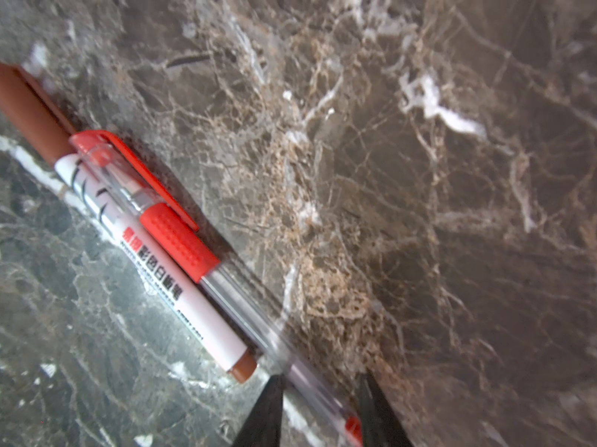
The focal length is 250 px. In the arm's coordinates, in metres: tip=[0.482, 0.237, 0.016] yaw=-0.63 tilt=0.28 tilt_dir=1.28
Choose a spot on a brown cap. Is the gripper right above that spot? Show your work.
Brown cap: pixel (243, 370)
Spot straight below the gripper: (317, 357)
Offset right in the picture ≈ -0.027 m
Offset up in the picture ≈ 0.000 m
Picture right, in the arm's axes = (cos(yaw), sin(yaw)) = (cos(-0.63), sin(-0.63)) = (0.808, -0.589)
Picture up, in the arm's axes = (-sin(yaw), cos(yaw)) = (0.589, 0.808)
Move = offset right · picture right + offset up · picture up = -0.027 · (0.808, -0.589) + 0.000 · (0.589, 0.808) = (-0.022, 0.016) m
Target = tip + move = (0.482, 0.237) + (-0.022, 0.016) = (0.460, 0.253) m
Length of the move = √((-0.022)² + 0.016²) = 0.027 m
Lined up (within 0.02 m)? 0.027 ≥ 0.02, so no
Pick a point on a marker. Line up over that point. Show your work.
Marker: pixel (38, 120)
Spot straight below the gripper: (317, 357)
Offset right in the picture ≈ -0.100 m
Offset up in the picture ≈ 0.085 m
Picture right, in the arm's axes = (cos(yaw), sin(yaw)) = (cos(-0.63), sin(-0.63)) = (0.808, -0.589)
Picture up, in the arm's axes = (-sin(yaw), cos(yaw)) = (0.589, 0.808)
Move = offset right · picture right + offset up · picture up = -0.100 · (0.808, -0.589) + 0.085 · (0.589, 0.808) = (-0.031, 0.128) m
Target = tip + move = (0.482, 0.237) + (-0.031, 0.128) = (0.451, 0.365) m
Length of the move = √((-0.031)² + 0.128²) = 0.132 m
Lined up before the move (within 0.02 m)? 0.132 ≥ 0.02, so no
